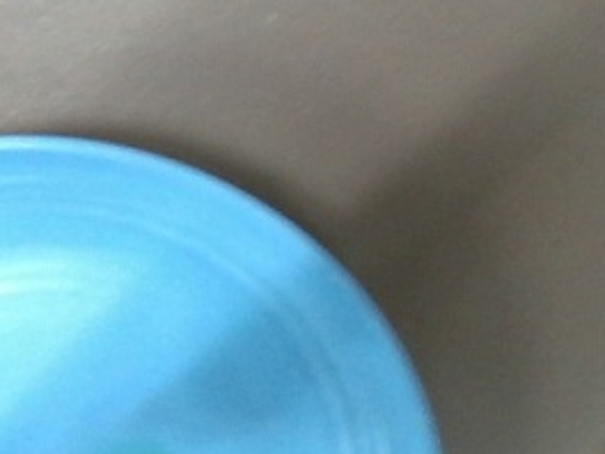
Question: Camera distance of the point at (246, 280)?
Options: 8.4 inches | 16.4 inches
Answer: 8.4 inches

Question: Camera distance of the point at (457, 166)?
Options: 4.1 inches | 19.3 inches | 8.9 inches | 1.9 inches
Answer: 8.9 inches

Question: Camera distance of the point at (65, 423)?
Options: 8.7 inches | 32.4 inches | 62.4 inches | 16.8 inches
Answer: 8.7 inches

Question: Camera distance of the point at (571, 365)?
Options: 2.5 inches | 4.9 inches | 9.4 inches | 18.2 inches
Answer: 9.4 inches

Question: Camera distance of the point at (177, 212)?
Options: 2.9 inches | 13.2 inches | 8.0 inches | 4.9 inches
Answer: 8.0 inches

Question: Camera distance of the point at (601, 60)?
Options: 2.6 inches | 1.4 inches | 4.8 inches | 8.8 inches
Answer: 8.8 inches

